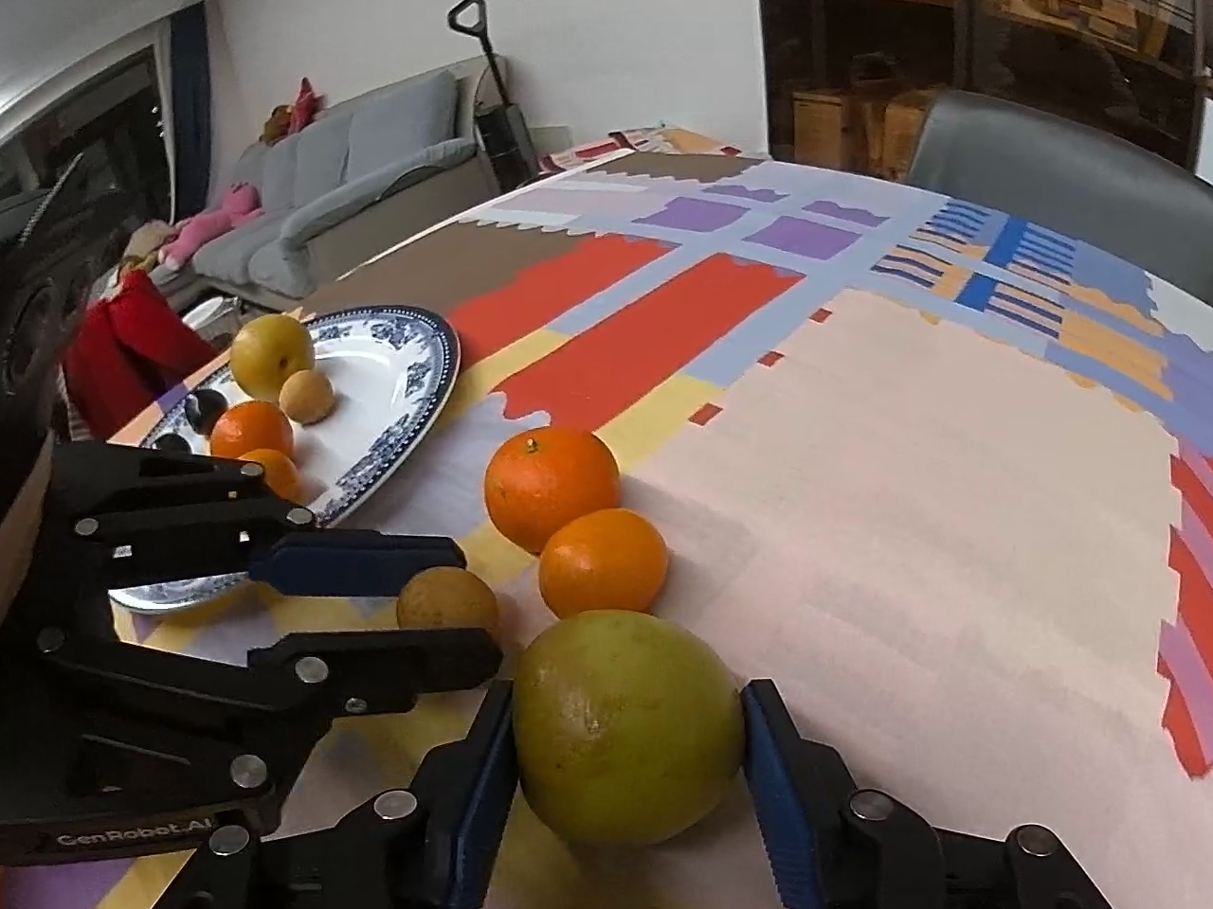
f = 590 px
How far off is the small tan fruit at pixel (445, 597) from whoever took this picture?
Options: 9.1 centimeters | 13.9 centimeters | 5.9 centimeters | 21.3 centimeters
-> 13.9 centimeters
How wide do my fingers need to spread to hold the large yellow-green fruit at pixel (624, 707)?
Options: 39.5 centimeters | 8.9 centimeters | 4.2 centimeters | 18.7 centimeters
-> 4.2 centimeters
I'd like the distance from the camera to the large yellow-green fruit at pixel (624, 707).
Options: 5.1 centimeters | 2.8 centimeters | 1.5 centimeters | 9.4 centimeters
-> 9.4 centimeters
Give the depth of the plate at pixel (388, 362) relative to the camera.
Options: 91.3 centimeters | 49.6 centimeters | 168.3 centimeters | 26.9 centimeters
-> 26.9 centimeters
